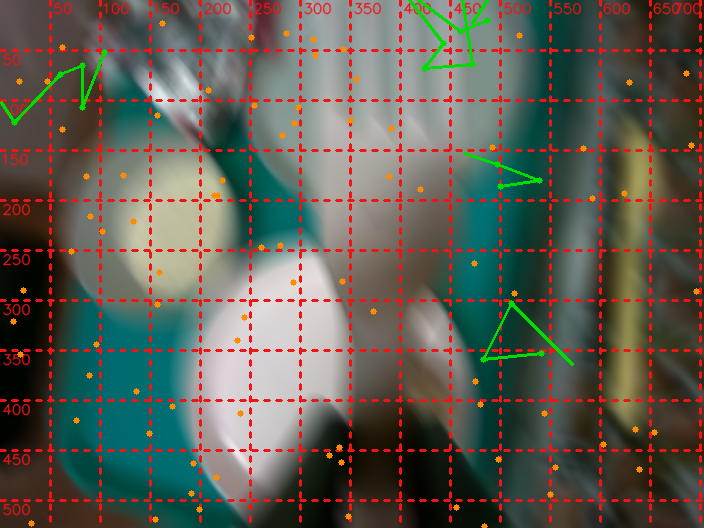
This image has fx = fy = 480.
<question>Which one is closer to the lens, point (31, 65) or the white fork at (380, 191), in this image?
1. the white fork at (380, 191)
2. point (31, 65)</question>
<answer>1</answer>
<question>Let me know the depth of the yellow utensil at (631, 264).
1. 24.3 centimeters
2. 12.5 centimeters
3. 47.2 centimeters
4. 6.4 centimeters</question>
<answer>1</answer>
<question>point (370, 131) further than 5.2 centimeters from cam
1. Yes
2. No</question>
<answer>1</answer>
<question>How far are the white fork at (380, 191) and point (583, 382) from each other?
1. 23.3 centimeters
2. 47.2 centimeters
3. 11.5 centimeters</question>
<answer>1</answer>
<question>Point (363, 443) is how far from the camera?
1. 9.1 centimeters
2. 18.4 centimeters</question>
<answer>1</answer>
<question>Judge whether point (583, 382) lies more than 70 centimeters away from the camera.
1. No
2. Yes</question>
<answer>1</answer>
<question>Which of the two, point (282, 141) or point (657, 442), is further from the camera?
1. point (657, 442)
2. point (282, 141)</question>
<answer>2</answer>
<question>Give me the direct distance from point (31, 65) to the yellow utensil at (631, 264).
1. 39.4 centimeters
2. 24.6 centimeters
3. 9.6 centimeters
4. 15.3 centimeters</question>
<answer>1</answer>
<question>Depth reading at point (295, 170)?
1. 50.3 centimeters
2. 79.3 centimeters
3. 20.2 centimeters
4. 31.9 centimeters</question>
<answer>4</answer>
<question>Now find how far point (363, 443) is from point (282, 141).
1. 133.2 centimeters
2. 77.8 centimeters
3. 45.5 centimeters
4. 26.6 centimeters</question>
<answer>4</answer>
